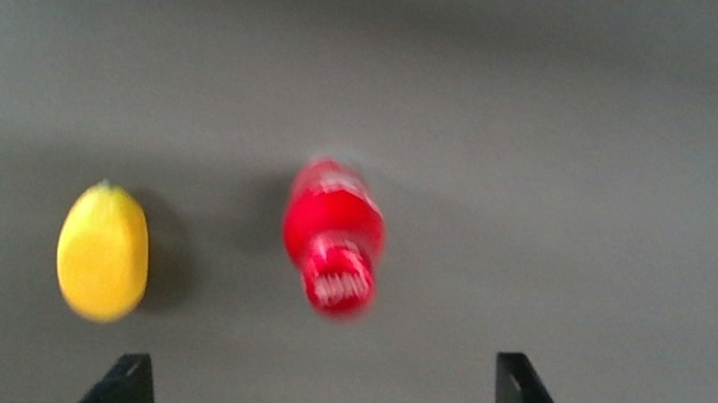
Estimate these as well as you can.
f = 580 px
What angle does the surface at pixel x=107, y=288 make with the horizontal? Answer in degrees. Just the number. 7
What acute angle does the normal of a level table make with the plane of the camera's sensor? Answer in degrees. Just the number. 78
